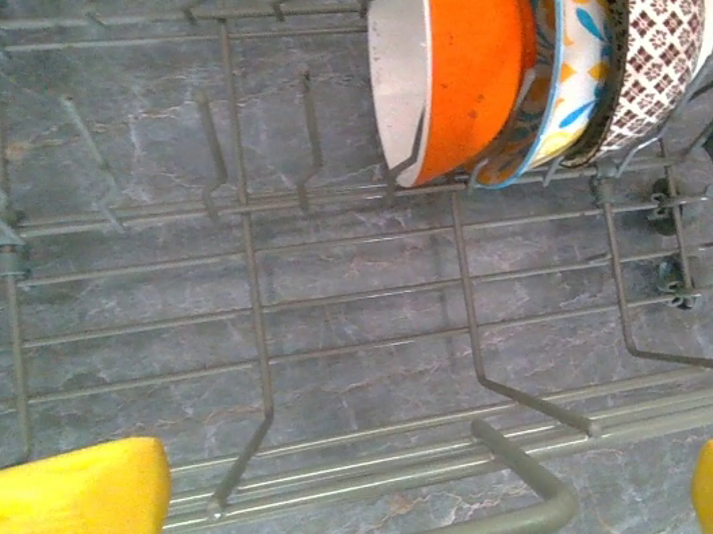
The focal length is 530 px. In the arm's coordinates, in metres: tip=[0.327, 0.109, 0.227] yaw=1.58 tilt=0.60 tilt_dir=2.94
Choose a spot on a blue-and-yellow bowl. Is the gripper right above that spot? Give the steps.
Blue-and-yellow bowl: at (568, 41)
Going straight down, the gripper lands at: (380, 375)
Gap right in the image ≈ 0.065 m
Gap up in the image ≈ 0.134 m
Image right, in the arm's axes = (cos(yaw), sin(yaw)) = (cos(1.58), sin(1.58)) = (-0.009, 1.000)
Image up, in the arm's axes = (-sin(yaw), cos(yaw)) = (-1.000, -0.009)
Move = gap right · image right + gap up · image up = 0.065 · (-0.009, 1.000) + 0.134 · (-1.000, -0.009) = (-0.135, 0.064) m
Goal = tip + move = (0.327, 0.109) + (-0.135, 0.064) = (0.192, 0.173) m
Distance to move = √((-0.135)² + 0.064²) = 0.149 m
Lined up (within 0.02 m)? 0.149 ≥ 0.02, so no
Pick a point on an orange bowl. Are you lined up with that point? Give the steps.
Orange bowl: at (460, 56)
Going straight down, the gripper lands at: (380, 375)
Gap right in the image ≈ 0.021 m
Gap up in the image ≈ 0.122 m
Image right, in the arm's axes = (cos(yaw), sin(yaw)) = (cos(1.58), sin(1.58)) = (-0.009, 1.000)
Image up, in the arm's axes = (-sin(yaw), cos(yaw)) = (-1.000, -0.009)
Move = gap right · image right + gap up · image up = 0.021 · (-0.009, 1.000) + 0.122 · (-1.000, -0.009) = (-0.122, 0.020) m
Goal = tip + move = (0.327, 0.109) + (-0.122, 0.020) = (0.205, 0.129) m
Distance to move = √((-0.122)² + 0.020²) = 0.124 m
Lined up (within 0.02 m)? 0.124 ≥ 0.02, so no
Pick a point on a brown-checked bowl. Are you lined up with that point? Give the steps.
Brown-checked bowl: at (663, 27)
Going straight down, the gripper lands at: (380, 375)
Gap right in the image ≈ 0.103 m
Gap up in the image ≈ 0.141 m
Image right, in the arm's axes = (cos(yaw), sin(yaw)) = (cos(1.58), sin(1.58)) = (-0.009, 1.000)
Image up, in the arm's axes = (-sin(yaw), cos(yaw)) = (-1.000, -0.009)
Move = gap right · image right + gap up · image up = 0.103 · (-0.009, 1.000) + 0.141 · (-1.000, -0.009) = (-0.142, 0.102) m
Goal = tip + move = (0.327, 0.109) + (-0.142, 0.102) = (0.185, 0.211) m
Distance to move = √((-0.142)² + 0.102²) = 0.175 m
Lined up (within 0.02 m)? 0.175 ≥ 0.02, so no
